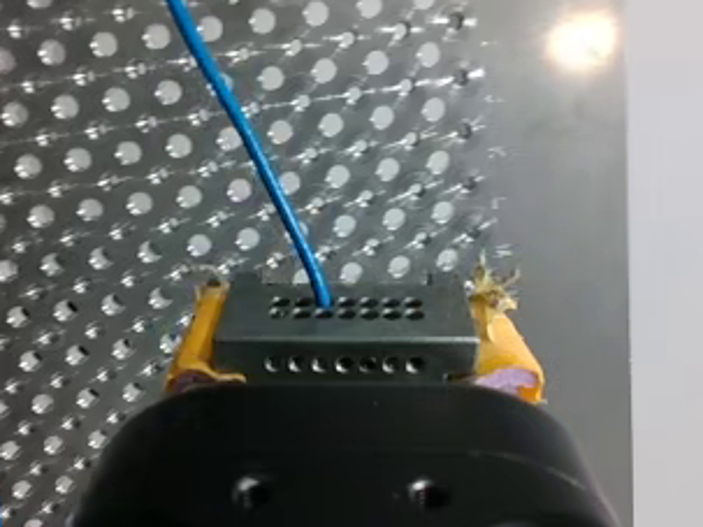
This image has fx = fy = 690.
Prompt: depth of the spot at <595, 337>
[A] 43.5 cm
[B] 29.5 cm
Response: [B] 29.5 cm

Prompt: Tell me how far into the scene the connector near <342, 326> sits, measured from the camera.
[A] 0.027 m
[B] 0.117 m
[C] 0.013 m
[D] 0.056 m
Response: [B] 0.117 m

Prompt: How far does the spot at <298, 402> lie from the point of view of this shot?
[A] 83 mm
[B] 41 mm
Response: [A] 83 mm

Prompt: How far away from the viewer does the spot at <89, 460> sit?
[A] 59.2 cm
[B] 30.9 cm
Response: [B] 30.9 cm

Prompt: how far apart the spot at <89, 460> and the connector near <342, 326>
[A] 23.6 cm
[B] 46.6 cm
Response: [A] 23.6 cm

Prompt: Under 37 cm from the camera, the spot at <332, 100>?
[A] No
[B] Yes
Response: [B] Yes

